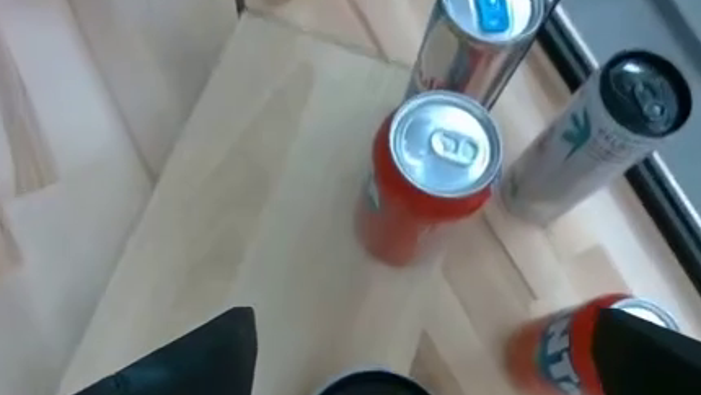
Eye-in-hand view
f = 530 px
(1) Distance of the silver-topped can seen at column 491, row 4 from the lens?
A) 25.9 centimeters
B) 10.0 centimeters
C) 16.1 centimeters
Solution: A)
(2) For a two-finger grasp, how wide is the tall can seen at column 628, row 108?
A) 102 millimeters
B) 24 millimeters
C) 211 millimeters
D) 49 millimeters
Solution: D)
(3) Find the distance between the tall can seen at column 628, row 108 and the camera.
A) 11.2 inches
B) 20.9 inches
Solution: A)
